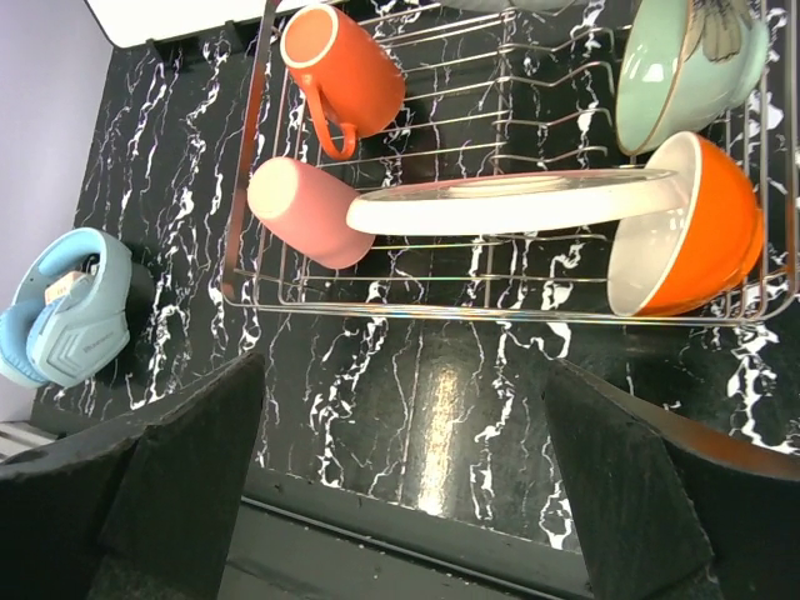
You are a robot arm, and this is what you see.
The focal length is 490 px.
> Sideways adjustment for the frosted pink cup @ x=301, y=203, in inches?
left by 3.1 inches
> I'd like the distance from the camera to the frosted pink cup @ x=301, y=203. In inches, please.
15.0 inches
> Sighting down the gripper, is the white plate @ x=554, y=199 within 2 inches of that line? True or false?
false
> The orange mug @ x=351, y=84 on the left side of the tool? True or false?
true
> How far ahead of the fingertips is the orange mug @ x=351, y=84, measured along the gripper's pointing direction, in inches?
13.1 inches
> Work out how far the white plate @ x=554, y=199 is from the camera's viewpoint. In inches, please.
8.6 inches
